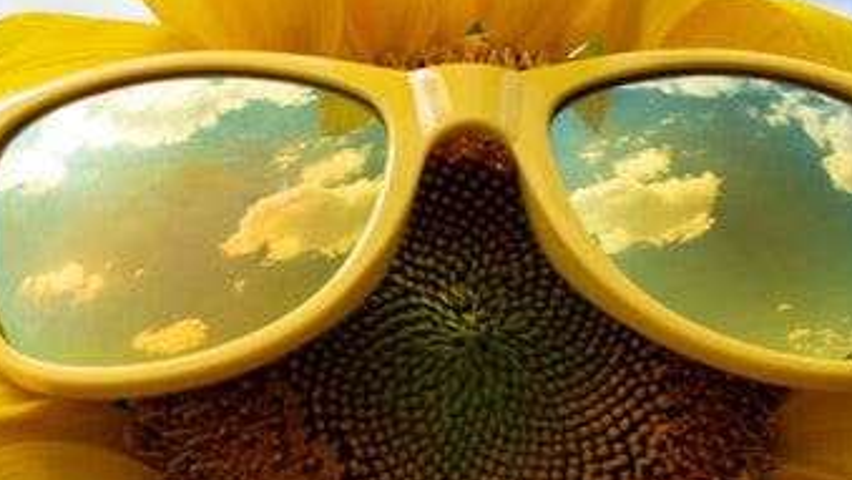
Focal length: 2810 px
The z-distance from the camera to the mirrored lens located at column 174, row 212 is 385 millimetres.
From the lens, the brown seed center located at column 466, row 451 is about 397 millimetres away.
